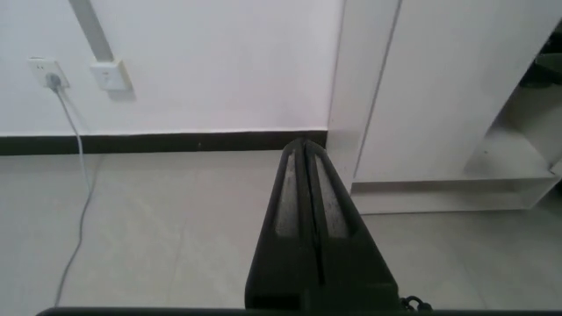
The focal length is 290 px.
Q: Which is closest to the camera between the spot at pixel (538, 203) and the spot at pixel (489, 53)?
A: spot at pixel (489, 53)
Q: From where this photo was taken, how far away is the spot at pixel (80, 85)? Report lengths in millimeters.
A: 636
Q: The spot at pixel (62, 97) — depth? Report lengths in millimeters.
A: 652
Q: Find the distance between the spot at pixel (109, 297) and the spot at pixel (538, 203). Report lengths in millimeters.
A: 974
